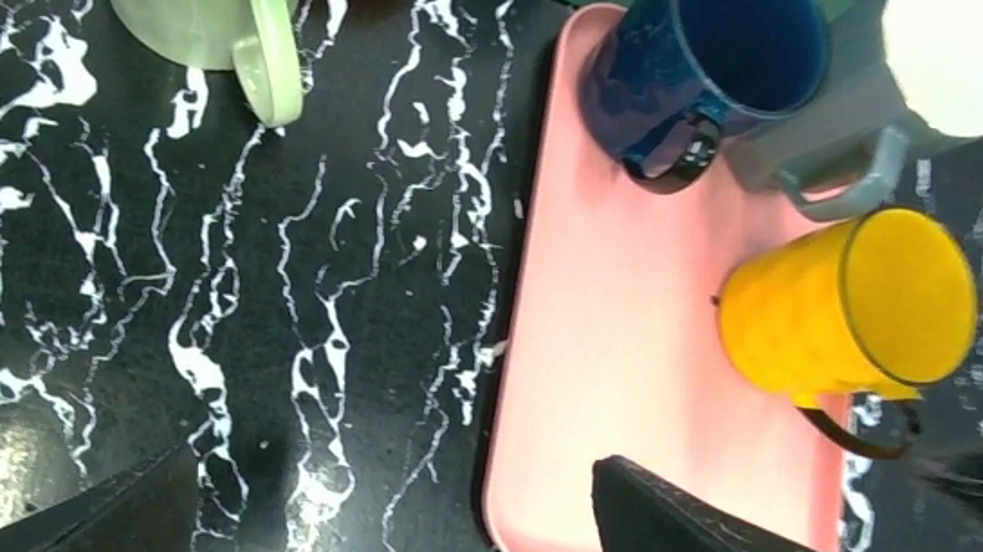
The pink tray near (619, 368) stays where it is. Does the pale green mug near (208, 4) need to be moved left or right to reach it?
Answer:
right
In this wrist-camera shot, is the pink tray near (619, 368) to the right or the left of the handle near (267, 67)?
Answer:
right
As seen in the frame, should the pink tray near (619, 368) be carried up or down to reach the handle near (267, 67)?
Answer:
up
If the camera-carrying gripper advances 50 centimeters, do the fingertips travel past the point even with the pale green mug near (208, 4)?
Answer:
yep
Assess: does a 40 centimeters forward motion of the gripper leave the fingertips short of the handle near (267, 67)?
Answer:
nope
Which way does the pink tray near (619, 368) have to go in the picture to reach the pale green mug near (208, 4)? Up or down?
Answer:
up
